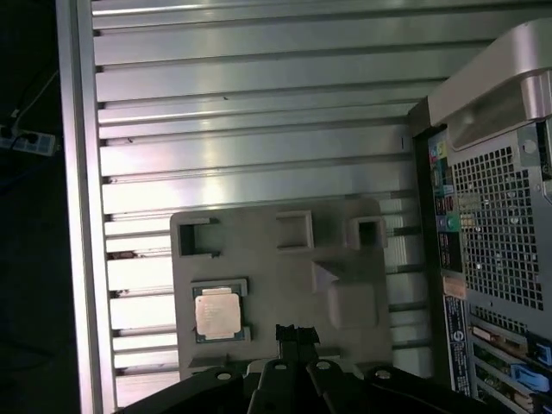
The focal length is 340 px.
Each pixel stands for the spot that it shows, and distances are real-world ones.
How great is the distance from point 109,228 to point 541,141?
14.66 inches

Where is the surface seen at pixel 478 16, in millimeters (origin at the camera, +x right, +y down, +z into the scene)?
(222, -213, 369)

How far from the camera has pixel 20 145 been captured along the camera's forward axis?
114.1cm

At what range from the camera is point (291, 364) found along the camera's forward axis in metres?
0.115

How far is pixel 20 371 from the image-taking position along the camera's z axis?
1135mm

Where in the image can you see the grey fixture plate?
[259,250]

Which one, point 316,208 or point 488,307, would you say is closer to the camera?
point 488,307

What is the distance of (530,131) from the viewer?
213mm

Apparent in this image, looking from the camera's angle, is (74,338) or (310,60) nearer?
(310,60)

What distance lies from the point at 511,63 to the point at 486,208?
108mm

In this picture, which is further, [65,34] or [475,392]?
[65,34]

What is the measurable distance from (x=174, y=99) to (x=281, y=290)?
229 millimetres

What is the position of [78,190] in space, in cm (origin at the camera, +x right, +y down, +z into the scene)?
(-20.6, -2.2, 35.3)

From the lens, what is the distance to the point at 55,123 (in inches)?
46.10

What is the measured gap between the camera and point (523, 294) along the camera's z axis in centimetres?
23.2

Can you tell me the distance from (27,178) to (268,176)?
1153mm

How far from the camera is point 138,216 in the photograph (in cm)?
35.7

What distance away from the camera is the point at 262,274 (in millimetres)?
349
